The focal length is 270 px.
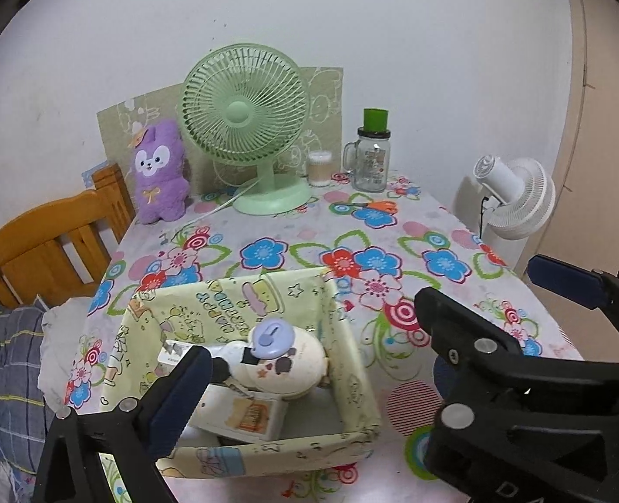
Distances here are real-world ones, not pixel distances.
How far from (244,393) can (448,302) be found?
173mm

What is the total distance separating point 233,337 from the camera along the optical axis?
260 mm

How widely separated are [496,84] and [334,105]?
0.572 m

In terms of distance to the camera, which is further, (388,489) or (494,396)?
(388,489)

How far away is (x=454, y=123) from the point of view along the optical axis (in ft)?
2.176

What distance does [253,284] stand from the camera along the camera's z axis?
0.232 metres

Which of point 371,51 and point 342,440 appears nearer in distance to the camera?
point 342,440

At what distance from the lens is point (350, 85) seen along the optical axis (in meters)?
0.558

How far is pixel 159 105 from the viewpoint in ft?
1.554

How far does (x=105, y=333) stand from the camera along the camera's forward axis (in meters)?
0.290

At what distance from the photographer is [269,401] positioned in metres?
0.178

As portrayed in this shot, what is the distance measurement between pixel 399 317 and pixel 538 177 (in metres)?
0.693

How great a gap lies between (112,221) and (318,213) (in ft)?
1.716

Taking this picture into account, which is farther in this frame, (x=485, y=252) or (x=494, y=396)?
(x=485, y=252)

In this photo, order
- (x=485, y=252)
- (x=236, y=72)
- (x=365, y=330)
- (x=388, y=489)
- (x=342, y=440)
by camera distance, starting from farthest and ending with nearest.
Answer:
(x=485, y=252), (x=236, y=72), (x=365, y=330), (x=388, y=489), (x=342, y=440)

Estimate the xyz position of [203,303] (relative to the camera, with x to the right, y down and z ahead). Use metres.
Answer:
(-0.099, 0.047, 0.231)

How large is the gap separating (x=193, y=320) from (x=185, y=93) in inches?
13.83

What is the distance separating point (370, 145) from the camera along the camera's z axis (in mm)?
526

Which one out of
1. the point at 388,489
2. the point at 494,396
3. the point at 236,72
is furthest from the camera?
the point at 236,72

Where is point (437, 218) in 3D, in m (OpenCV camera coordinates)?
(0.257, -0.071, 0.495)

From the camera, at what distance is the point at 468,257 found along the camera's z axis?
39.4cm

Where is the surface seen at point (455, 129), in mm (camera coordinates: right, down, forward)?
(443, -388, 675)

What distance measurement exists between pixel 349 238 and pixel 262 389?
0.991 ft
